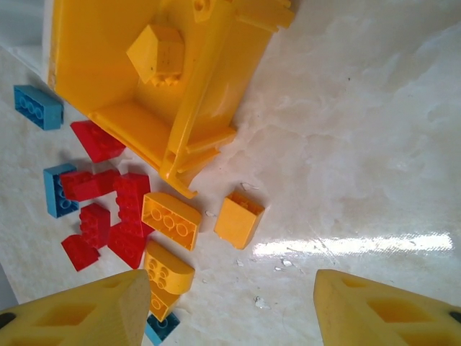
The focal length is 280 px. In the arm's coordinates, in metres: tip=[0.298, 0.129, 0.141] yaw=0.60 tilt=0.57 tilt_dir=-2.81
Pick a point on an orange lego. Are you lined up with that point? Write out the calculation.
Orange lego: pixel (240, 214)
Going straight down, the gripper lands at: (329, 177)
Gap right in the image: about -0.063 m
Gap up in the image: about -0.037 m
Image right, in the arm's axes = (cos(yaw), sin(yaw)) = (cos(0.60), sin(0.60)) = (0.825, 0.565)
Image up, in the arm's axes = (-sin(yaw), cos(yaw)) = (-0.565, 0.825)
Move = gap right * image right + gap up * image up = -0.063 * (0.825, 0.565) + (-0.037) * (-0.565, 0.825) = (-0.031, -0.066) m
Target = tip + move = (0.298, 0.129) + (-0.031, -0.066) = (0.267, 0.063) m
Distance to move = sqrt((-0.031)^2 + (-0.066)^2) = 0.073 m
Lined up (within 0.02 m)? 0.073 >= 0.02, so no
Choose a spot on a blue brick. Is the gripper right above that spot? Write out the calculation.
Blue brick: pixel (39, 107)
Going straight down, the gripper lands at: (329, 177)
Gap right in the image: about -0.320 m
Gap up in the image: about 0.041 m
Image right, in the arm's axes = (cos(yaw), sin(yaw)) = (cos(0.60), sin(0.60)) = (0.825, 0.565)
Image up, in the arm's axes = (-sin(yaw), cos(yaw)) = (-0.565, 0.825)
Move = gap right * image right + gap up * image up = -0.320 * (0.825, 0.565) + 0.041 * (-0.565, 0.825) = (-0.287, -0.147) m
Target = tip + move = (0.298, 0.129) + (-0.287, -0.147) = (0.011, -0.018) m
Distance to move = sqrt((-0.287)^2 + (-0.147)^2) = 0.322 m
Lined up (within 0.02 m)? 0.322 >= 0.02, so no
